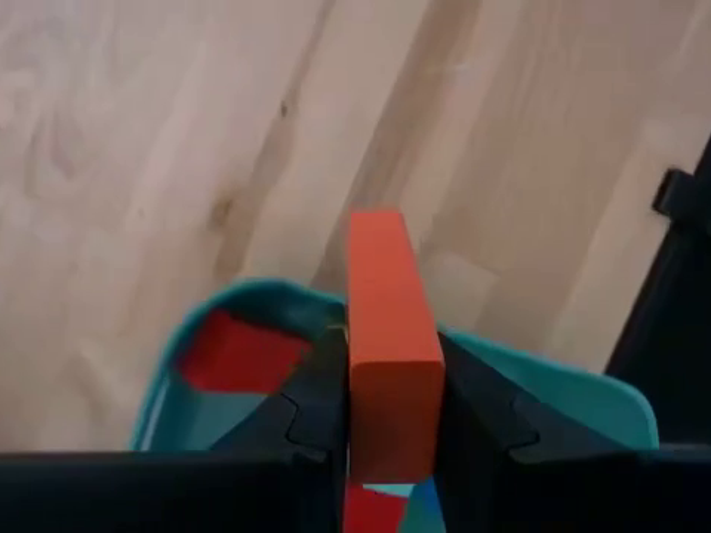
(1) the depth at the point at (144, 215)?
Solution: About 8.6 in
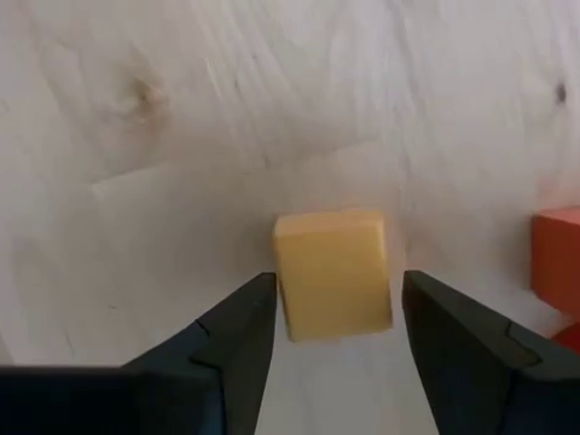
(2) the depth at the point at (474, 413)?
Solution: About 2.8 in
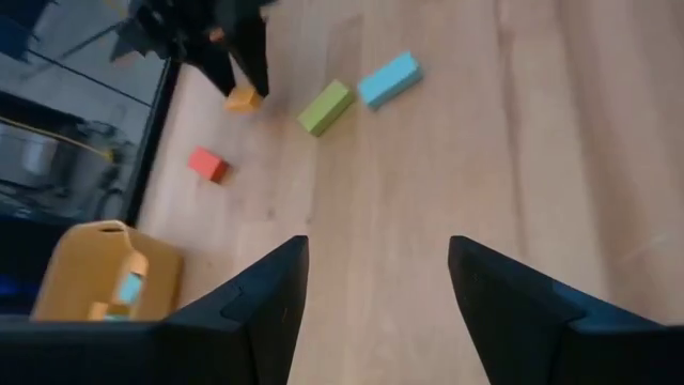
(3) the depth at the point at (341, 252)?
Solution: About 12.5 in
